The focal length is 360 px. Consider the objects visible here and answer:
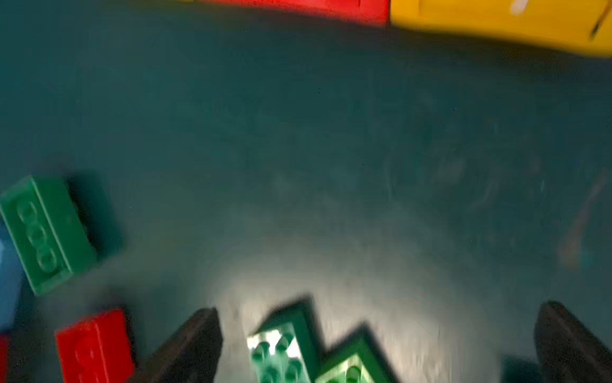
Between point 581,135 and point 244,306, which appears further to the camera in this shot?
point 244,306

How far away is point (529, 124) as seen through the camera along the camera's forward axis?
0.195 m

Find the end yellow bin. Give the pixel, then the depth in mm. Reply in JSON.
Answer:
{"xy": [561, 9], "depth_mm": 144}

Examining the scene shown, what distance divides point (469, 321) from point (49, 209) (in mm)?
281

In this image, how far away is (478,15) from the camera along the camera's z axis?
16.1 cm

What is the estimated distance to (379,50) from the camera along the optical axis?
0.705ft

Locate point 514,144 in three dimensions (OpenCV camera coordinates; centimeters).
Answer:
(12.7, -2.6, 19.9)

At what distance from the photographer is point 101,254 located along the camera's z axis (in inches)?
11.62

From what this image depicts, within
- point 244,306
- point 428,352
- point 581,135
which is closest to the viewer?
point 581,135

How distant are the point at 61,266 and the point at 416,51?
27.2cm

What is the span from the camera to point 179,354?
0.290ft

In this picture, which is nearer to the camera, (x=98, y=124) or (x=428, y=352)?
(x=428, y=352)

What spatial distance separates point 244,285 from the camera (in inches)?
10.42

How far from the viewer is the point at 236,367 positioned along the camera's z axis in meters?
0.275

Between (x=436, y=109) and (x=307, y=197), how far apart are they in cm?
9.9

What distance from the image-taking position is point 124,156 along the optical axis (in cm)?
27.9

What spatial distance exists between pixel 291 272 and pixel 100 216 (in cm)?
14.6

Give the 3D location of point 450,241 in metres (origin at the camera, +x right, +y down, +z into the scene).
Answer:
(0.091, 0.028, 0.219)
